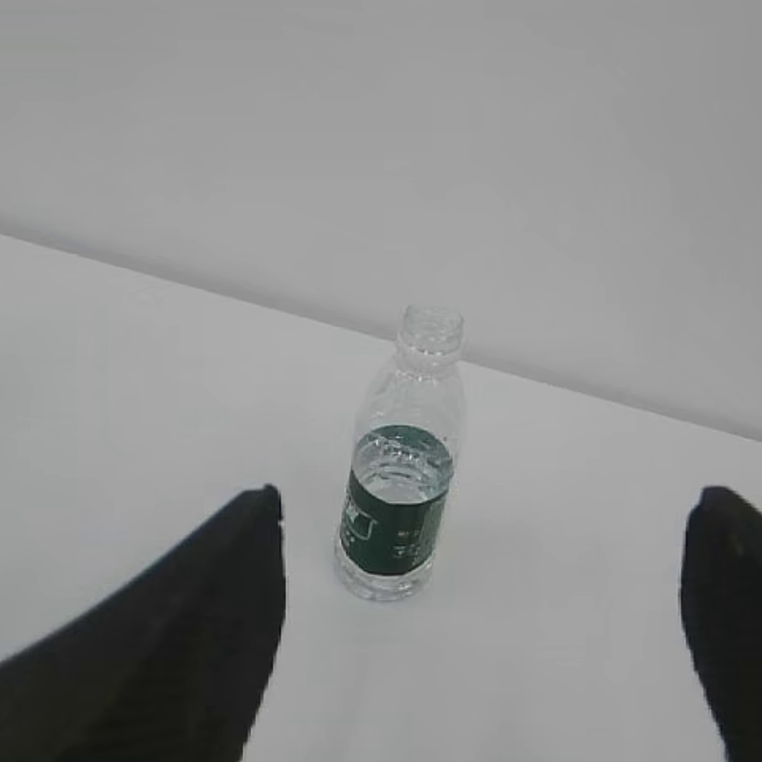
How far is the bottle in front of your fingers, counting only the gripper's forward direction?
(A) 0.242 m
(B) 0.054 m
(C) 0.114 m
(A) 0.242 m
Do I correct left or right to get aligned with the bottle?
(A) right
(B) left
(B) left
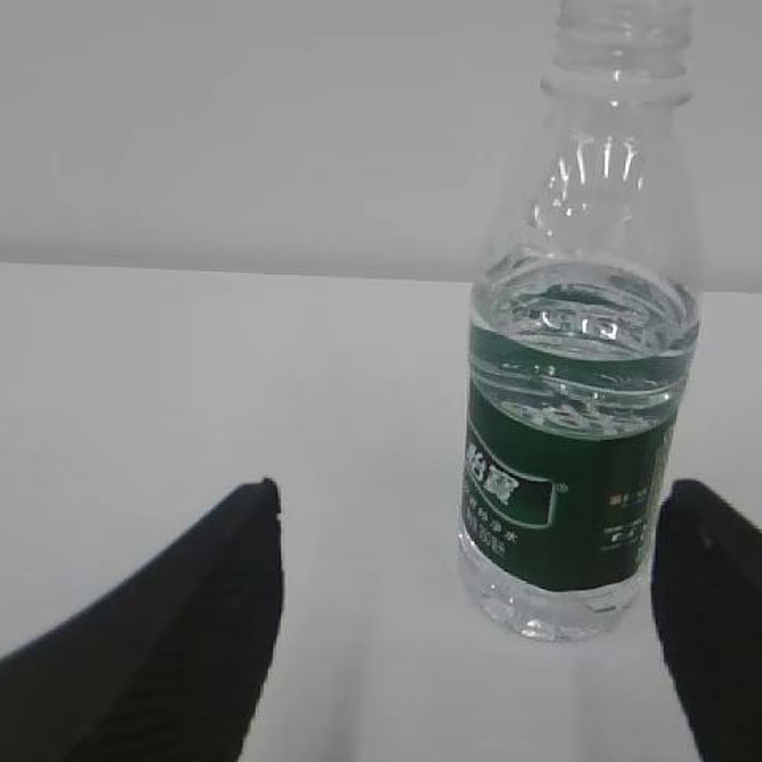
How far is the bottle in front of your fingers, counting only the gripper's forward direction?
(A) 0.034 m
(B) 0.072 m
(B) 0.072 m
Do I correct left or right to get aligned with the bottle?
(A) left
(B) right
(B) right
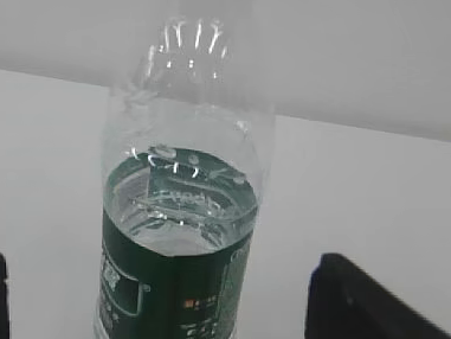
How far is the bottle in front of your fingers, counting only the gripper's forward direction?
(A) 0.068 m
(B) 0.047 m
(A) 0.068 m
Do I correct left or right to get aligned with the bottle?
(A) right
(B) left
(A) right
